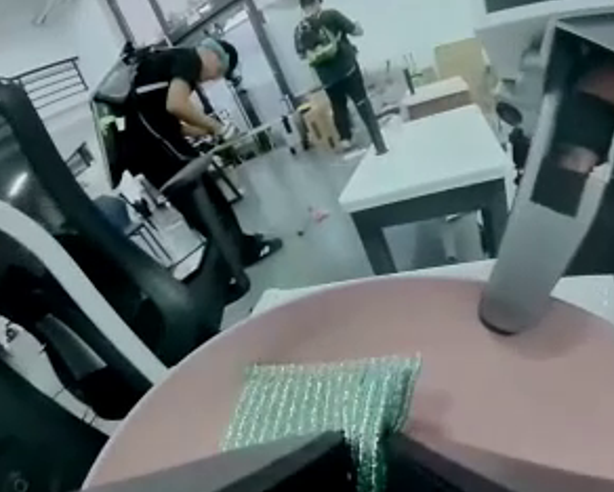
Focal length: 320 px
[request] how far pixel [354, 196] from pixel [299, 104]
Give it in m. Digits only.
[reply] 4.505
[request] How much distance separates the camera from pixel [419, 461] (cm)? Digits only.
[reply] 7.2
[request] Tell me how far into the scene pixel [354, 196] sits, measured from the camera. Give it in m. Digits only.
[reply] 0.787
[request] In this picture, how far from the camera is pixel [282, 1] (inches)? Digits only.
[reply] 163.1
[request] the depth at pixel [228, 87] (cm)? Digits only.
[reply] 515.9
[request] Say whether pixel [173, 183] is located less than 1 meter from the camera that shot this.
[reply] yep
